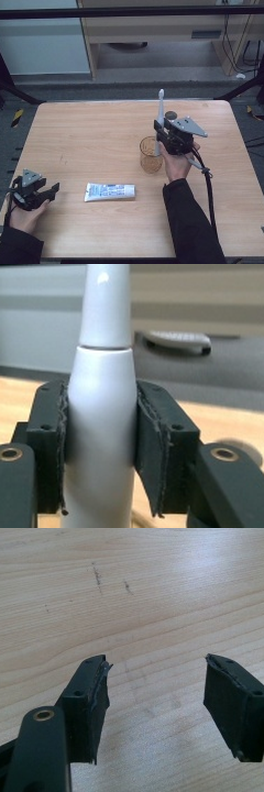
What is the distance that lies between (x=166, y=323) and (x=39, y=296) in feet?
1.918

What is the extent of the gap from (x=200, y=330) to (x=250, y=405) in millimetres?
392

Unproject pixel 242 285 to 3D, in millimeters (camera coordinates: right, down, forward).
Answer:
(395, -406, 1197)

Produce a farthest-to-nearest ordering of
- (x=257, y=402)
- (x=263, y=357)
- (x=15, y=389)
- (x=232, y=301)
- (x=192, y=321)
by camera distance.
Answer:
(x=263, y=357) > (x=257, y=402) > (x=192, y=321) > (x=232, y=301) > (x=15, y=389)

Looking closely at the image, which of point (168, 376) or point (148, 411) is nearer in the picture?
point (148, 411)

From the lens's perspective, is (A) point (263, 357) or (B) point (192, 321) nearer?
(B) point (192, 321)

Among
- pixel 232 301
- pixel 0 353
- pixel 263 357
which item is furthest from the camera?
pixel 263 357

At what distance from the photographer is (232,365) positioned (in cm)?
172.8

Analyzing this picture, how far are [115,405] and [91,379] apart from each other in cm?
1.0

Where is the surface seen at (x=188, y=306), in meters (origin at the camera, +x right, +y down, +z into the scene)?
(0.219, -0.363, 1.285)

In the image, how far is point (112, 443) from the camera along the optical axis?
91mm

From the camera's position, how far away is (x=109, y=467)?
0.093 metres

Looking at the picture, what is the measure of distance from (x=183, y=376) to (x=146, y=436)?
5.119ft

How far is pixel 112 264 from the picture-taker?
0.281ft

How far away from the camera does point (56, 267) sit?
4.120 feet

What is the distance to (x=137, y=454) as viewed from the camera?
0.098m

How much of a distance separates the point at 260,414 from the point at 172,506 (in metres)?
0.353

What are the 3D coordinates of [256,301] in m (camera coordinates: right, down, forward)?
(0.448, -0.352, 1.216)

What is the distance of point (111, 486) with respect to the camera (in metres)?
0.094

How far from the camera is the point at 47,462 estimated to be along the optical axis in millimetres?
73

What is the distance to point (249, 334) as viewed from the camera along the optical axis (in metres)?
1.290

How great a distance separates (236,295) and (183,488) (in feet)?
4.148
